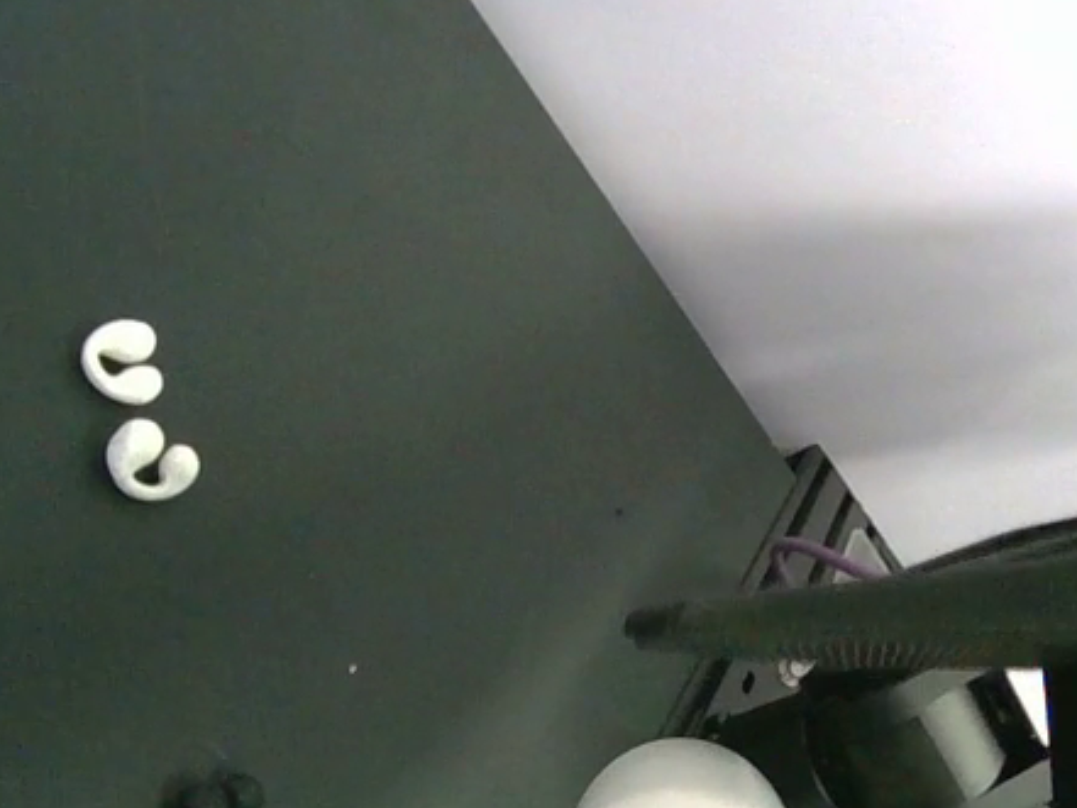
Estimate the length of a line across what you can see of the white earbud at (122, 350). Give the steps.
True size ≈ 2.7 cm
Opposite edges: (122, 321), (122, 401)
Size in the image = 401 - 321 = 80 px
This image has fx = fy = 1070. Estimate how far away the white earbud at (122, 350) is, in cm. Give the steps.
Distance = focal length · true size / size in the image = 1070 · 2.7 / 80 = 36.1 cm
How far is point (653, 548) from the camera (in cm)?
54.4
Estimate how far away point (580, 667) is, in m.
0.458
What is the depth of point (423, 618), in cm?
40.2
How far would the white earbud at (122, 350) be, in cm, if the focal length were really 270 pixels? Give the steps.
Distance = focal length · true size / size in the image = 270 · 2.7 / 80 = 9.1 cm
